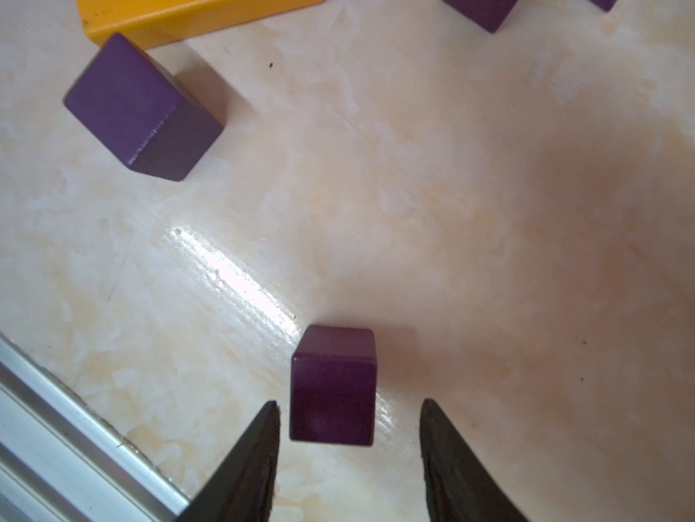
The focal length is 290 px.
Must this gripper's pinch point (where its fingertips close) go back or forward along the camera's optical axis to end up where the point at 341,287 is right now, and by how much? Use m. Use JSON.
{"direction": "forward", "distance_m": 0.030}

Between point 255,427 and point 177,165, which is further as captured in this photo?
point 177,165

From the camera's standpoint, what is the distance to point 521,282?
0.409 ft

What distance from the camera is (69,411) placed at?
0.135 metres

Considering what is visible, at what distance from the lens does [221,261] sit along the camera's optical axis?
0.127 m

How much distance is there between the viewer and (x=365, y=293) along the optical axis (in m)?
0.127

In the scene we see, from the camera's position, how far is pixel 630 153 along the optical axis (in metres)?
0.118

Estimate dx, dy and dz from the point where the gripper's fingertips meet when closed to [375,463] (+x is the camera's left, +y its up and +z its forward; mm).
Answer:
(-12, -37, 37)

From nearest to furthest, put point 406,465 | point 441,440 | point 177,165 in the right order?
point 441,440
point 177,165
point 406,465

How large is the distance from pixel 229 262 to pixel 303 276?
33 mm

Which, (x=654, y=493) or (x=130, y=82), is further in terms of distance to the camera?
(x=654, y=493)

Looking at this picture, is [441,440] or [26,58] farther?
[26,58]

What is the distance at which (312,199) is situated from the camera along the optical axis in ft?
0.405

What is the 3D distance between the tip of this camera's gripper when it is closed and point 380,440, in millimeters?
47

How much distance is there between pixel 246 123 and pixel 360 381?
105 mm

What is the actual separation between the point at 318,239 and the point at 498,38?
0.346ft

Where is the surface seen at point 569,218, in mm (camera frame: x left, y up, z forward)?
(-93, 17, 122)

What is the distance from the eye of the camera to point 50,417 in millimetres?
136

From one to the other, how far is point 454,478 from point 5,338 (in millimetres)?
191

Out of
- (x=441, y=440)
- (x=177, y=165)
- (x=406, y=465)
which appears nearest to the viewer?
(x=441, y=440)

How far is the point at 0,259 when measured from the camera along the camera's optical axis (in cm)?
12.9

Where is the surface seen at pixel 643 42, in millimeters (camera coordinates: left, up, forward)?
(-119, 82, 114)

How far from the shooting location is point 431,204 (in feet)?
0.402

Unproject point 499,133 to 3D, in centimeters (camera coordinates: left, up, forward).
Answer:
(-6.3, 4.9, 11.9)

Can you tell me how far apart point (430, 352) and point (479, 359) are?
0.070ft

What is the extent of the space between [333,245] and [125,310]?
9.7 centimetres

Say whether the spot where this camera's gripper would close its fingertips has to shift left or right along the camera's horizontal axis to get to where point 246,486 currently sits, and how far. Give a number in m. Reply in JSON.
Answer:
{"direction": "left", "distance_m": 0.025}
